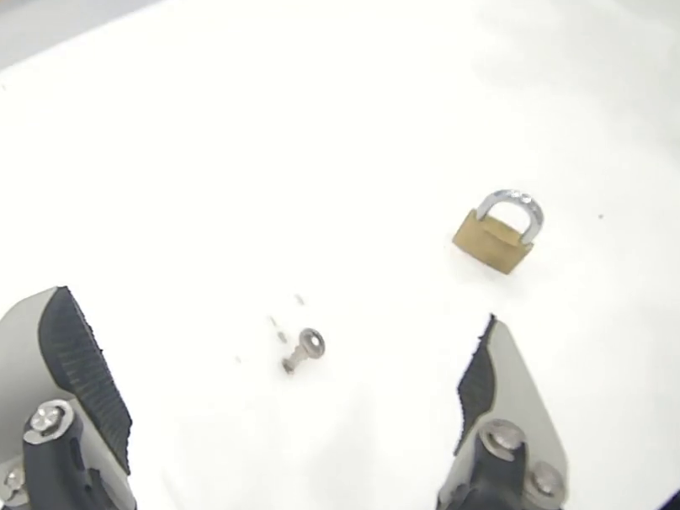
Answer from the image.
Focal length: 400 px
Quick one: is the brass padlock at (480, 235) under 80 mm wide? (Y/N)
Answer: Y
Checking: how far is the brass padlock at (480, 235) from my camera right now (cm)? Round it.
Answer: 26
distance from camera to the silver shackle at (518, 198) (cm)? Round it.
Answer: 23
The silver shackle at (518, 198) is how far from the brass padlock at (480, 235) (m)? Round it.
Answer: 0.04
